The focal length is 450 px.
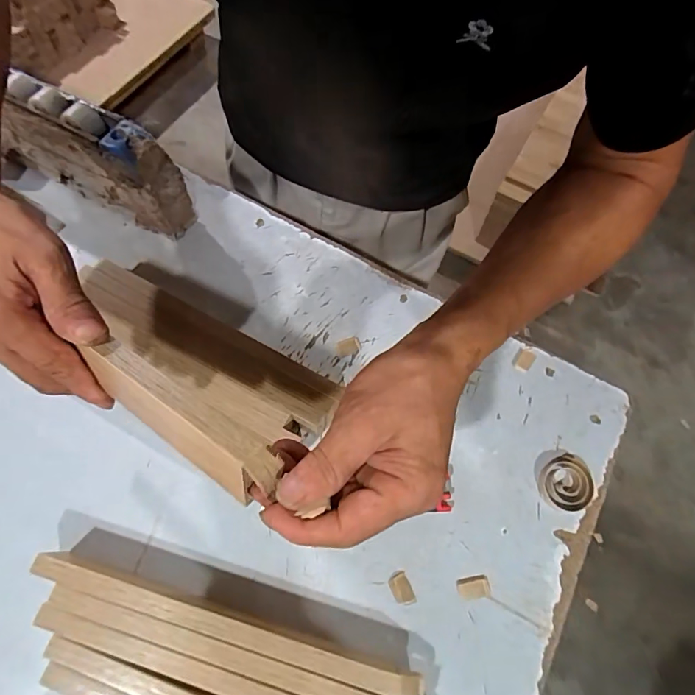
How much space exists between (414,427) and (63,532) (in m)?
0.371

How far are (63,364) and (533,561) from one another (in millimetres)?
428

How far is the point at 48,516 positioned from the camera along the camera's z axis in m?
0.414

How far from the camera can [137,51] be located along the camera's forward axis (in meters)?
1.856

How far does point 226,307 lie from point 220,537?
0.242 meters

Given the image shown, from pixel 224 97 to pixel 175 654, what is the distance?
0.600m

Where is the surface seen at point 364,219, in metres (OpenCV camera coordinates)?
(0.025, -0.181, 0.632)

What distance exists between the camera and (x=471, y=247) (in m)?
1.481

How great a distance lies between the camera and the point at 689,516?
133.8 centimetres

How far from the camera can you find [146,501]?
1.383ft

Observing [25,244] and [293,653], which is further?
[293,653]

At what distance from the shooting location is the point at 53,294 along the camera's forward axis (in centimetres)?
26.4

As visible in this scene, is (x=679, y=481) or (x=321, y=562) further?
(x=679, y=481)

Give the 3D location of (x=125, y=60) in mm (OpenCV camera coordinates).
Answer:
(-917, -1187, 1838)

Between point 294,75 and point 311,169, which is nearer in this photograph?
point 294,75

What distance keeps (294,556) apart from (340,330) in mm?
234

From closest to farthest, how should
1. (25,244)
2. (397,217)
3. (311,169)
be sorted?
(25,244) < (311,169) < (397,217)

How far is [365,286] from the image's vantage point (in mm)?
531

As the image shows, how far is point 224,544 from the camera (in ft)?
1.331

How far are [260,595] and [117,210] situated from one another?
0.470m

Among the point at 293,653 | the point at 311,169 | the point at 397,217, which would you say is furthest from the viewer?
the point at 397,217

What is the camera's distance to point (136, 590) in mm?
354

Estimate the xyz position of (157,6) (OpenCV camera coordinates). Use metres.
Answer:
(-0.795, -1.426, 1.860)
